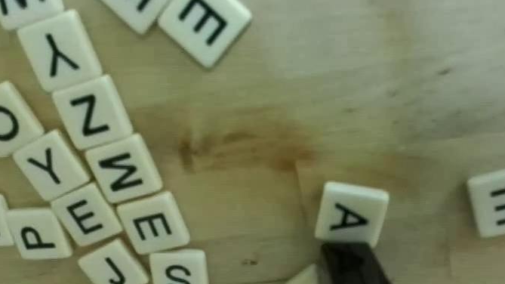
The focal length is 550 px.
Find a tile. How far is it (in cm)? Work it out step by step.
Position in the image: (351, 210)
Opposite edges: (318, 210), (383, 220)
Span in pixels = √((383 − 318)² + (220 − 210)²) = 66 px
Physical span ≈ 2.0 cm
Depth = focal length × physical span / span in pixels = 550 × 2.0 / 66 = 16.7 cm
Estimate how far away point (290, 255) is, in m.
0.180
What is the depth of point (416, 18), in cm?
14.0
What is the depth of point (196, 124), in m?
0.163
